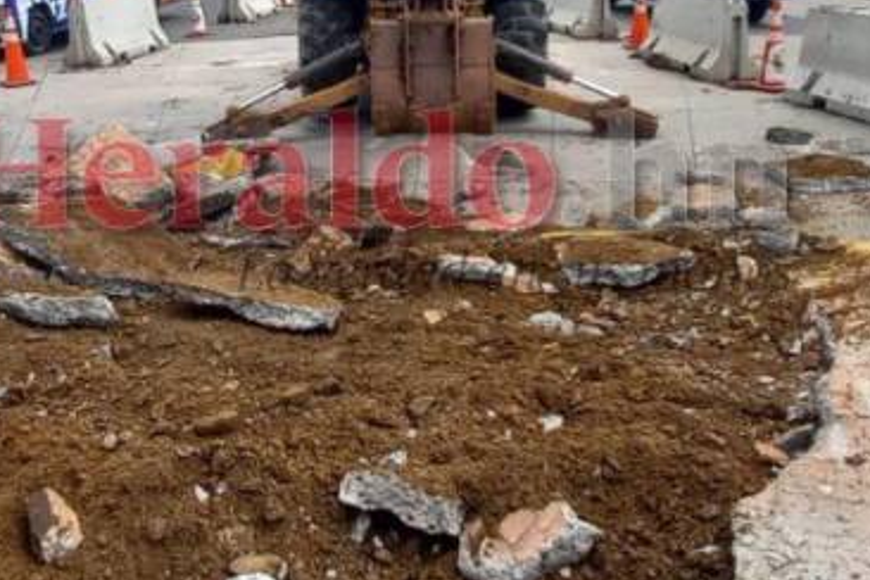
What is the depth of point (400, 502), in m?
3.059
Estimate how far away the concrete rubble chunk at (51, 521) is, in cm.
293.4
